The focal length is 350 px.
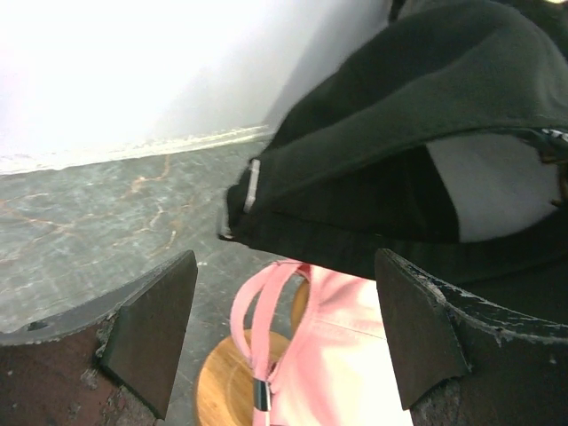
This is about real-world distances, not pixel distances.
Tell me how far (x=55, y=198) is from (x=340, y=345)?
41.7 centimetres

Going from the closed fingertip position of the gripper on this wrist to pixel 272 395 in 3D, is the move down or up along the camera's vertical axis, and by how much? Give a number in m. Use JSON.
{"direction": "down", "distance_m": 0.106}

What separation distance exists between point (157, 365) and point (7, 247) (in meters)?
0.401

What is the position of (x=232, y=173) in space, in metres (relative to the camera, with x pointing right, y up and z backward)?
(-0.103, 0.071, -0.632)

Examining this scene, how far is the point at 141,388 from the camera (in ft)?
0.297

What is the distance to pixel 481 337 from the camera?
0.066m

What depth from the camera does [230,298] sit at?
0.478 metres

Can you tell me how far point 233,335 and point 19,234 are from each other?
0.318 metres

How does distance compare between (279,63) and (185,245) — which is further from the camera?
(279,63)

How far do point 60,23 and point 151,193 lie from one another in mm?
239

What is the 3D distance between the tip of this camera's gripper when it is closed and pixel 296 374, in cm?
12.4

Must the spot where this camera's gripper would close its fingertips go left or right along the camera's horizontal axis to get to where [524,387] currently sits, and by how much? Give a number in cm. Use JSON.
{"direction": "right", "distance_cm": 4.1}

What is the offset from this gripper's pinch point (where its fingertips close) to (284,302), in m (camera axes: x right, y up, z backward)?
(-0.005, -0.114, -0.366)

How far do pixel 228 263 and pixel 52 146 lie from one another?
0.282m

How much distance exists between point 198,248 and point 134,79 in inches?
9.55

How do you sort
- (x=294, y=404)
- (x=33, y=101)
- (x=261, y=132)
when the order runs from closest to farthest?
(x=294, y=404) < (x=33, y=101) < (x=261, y=132)

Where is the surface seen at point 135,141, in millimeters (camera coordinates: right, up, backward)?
(-239, 110, -535)

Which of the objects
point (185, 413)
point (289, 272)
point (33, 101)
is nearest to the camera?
point (289, 272)

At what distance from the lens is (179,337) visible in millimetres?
122

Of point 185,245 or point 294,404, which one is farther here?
point 185,245

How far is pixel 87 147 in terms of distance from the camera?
1.599 feet

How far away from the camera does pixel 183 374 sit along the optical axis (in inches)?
15.47

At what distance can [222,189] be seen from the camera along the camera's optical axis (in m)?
0.595

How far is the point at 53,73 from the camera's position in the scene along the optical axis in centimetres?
38.5

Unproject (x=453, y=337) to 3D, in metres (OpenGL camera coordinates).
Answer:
(0.037, -0.028, -0.077)

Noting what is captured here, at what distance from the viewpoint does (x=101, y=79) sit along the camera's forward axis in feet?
1.389

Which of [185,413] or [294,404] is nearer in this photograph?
[294,404]
